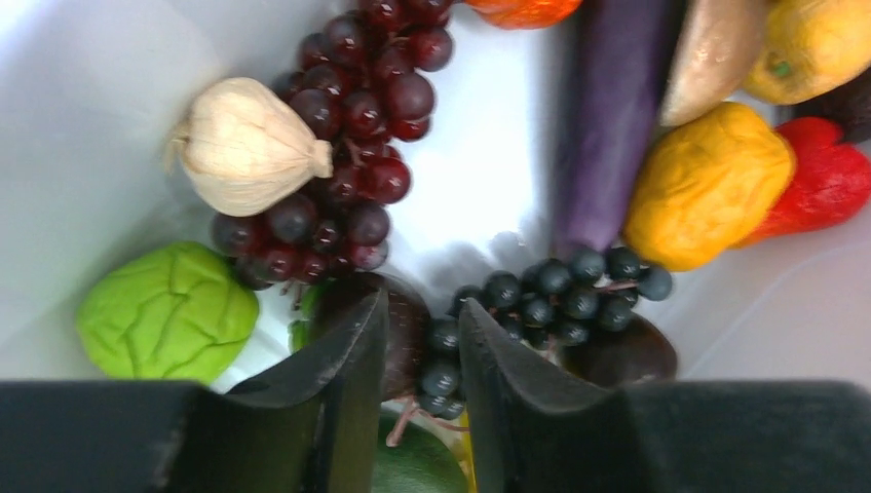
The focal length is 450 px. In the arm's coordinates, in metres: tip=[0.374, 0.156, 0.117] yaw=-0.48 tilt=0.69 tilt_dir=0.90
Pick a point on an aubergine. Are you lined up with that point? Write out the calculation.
Aubergine: pixel (627, 30)
Where the gripper would land, going straight down: (398, 249)
Gap right in the picture ≈ 0.097 m
Gap up in the picture ≈ 0.104 m
Picture right, in the arm's axes = (cos(yaw), sin(yaw)) = (cos(-0.48), sin(-0.48)) = (0.887, -0.462)
Picture up, in the arm's axes = (-sin(yaw), cos(yaw)) = (0.462, 0.887)
Move = gap right × picture right + gap up × picture up = 0.097 × (0.887, -0.462) + 0.104 × (0.462, 0.887) = (0.134, 0.047) m
New position = tip + move = (0.374, 0.156) + (0.134, 0.047) = (0.508, 0.203) m
Distance to move = √(0.134² + 0.047²) = 0.142 m
Lined up (within 0.02 m)? 0.142 ≥ 0.02, so no
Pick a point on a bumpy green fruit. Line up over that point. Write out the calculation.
Bumpy green fruit: pixel (167, 313)
Where the gripper would land, going straight down: (398, 249)
Gap right in the picture ≈ -0.098 m
Gap up in the picture ≈ -0.013 m
Picture right, in the arm's axes = (cos(yaw), sin(yaw)) = (cos(-0.48), sin(-0.48)) = (0.887, -0.462)
Picture up, in the arm's axes = (-sin(yaw), cos(yaw)) = (0.462, 0.887)
Move = gap right × picture right + gap up × picture up = -0.098 × (0.887, -0.462) + (-0.013) × (0.462, 0.887) = (-0.093, 0.034) m
New position = tip + move = (0.374, 0.156) + (-0.093, 0.034) = (0.281, 0.190) m
Distance to move = √((-0.093)² + 0.034²) = 0.099 m
Lined up already (within 0.02 m)? 0.099 ≥ 0.02, so no
